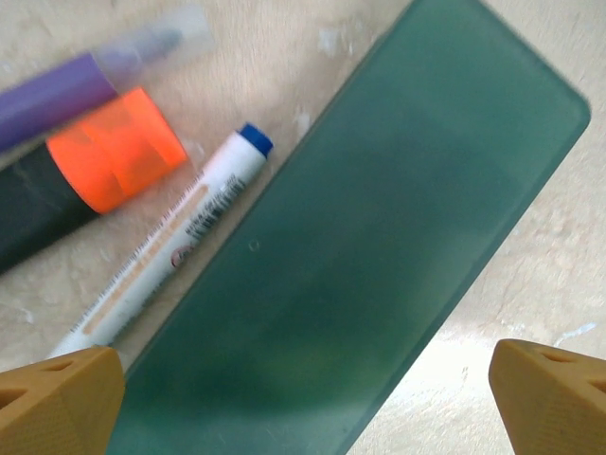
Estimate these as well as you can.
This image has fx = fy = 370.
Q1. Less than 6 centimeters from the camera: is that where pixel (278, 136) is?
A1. nope

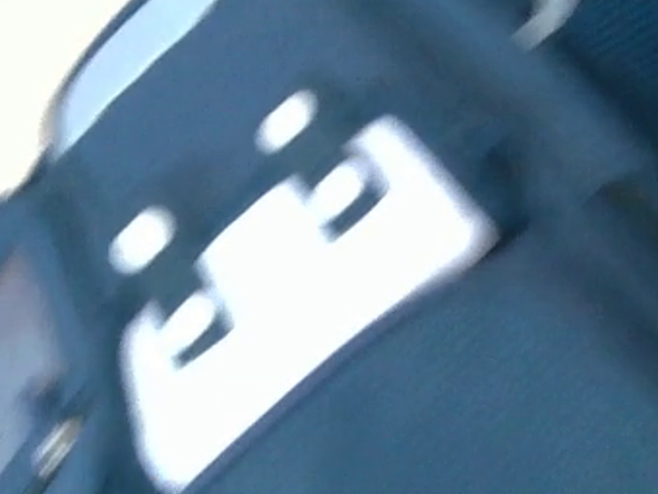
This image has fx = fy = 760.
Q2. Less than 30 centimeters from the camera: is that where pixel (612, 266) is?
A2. yep

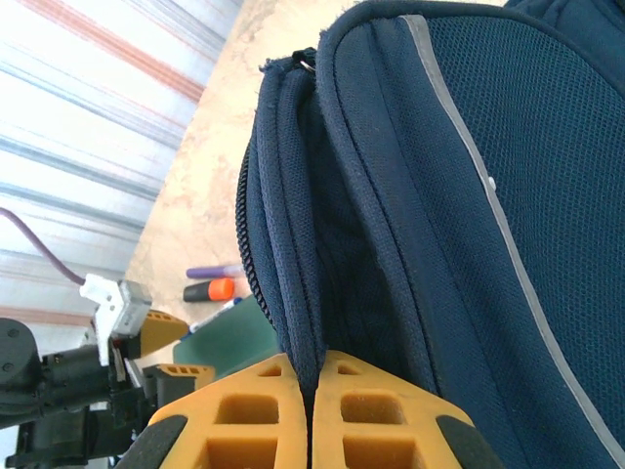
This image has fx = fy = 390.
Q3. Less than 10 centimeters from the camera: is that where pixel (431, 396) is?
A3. yep

